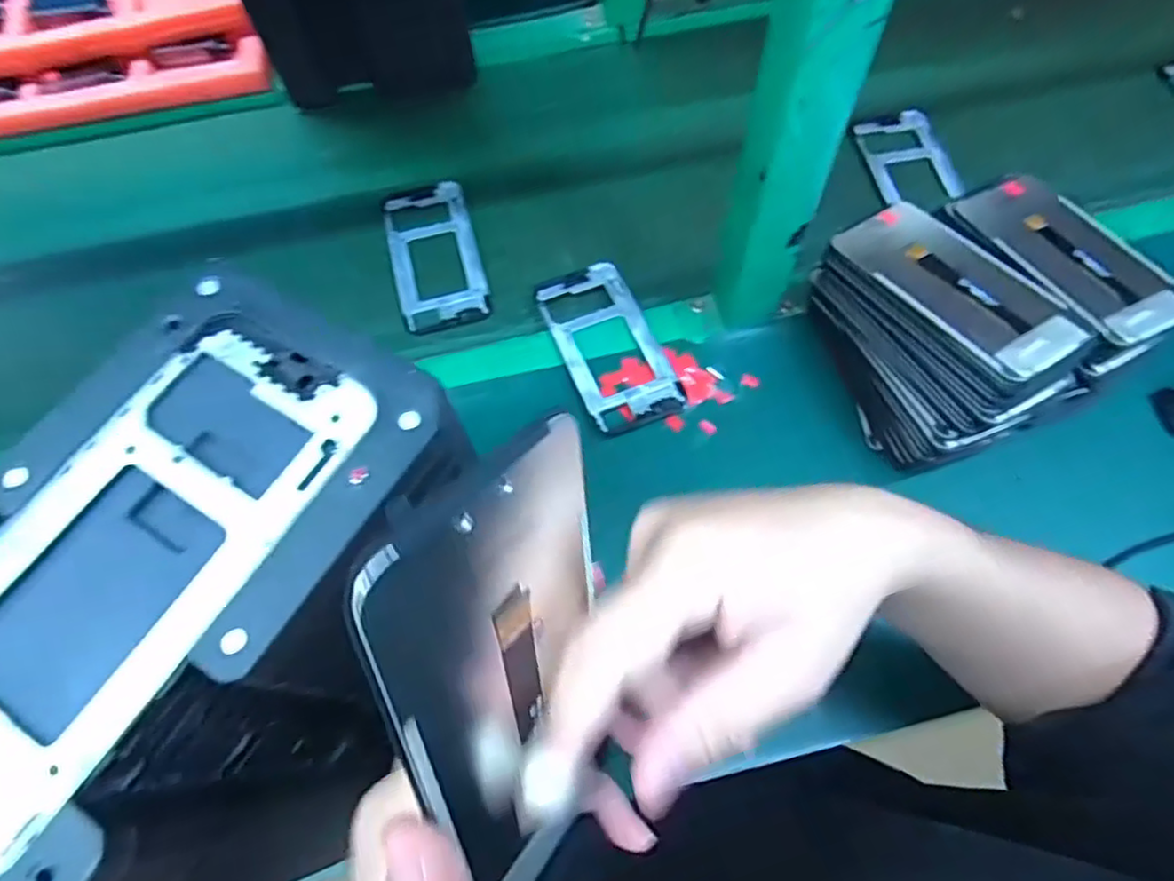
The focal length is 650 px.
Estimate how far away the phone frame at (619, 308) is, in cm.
52.2
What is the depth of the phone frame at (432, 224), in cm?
57.9
